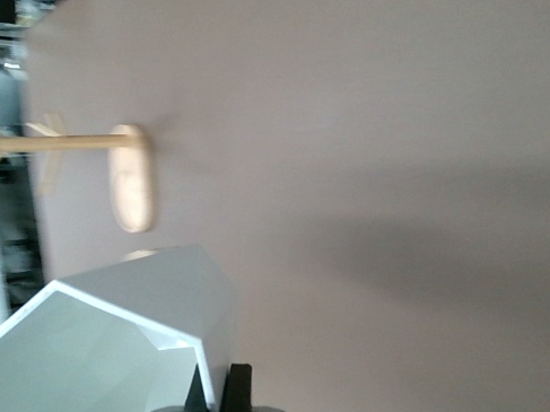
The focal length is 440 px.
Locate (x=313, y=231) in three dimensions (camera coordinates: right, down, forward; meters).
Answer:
(0.047, 0.033, 0.549)

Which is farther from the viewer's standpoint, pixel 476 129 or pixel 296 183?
pixel 296 183

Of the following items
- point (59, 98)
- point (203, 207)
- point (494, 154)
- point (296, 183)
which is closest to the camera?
point (494, 154)

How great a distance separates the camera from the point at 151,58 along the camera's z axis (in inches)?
29.97

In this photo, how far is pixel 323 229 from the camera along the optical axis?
53.4cm

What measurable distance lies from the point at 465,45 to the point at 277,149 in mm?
253

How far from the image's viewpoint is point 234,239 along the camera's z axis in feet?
2.19

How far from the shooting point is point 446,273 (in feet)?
1.40

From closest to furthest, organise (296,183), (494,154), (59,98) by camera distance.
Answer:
(494,154)
(296,183)
(59,98)

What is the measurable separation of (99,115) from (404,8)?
736 mm

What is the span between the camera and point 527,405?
0.39 metres

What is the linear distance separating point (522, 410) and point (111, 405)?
1.219 ft

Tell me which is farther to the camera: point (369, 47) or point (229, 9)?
point (229, 9)

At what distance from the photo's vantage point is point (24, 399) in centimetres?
15.5

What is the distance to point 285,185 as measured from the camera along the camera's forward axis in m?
0.58

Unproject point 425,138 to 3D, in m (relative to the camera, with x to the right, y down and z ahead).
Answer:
(0.142, -0.064, 0.424)

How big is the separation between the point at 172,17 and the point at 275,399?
24.20 inches

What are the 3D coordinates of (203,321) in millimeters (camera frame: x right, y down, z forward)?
(-25, 40, 150)

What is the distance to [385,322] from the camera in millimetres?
485

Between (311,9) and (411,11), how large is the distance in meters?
0.13

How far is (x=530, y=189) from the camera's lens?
0.36m

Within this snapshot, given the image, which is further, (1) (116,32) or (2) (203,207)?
(1) (116,32)

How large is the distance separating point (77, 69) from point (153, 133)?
1.222 ft
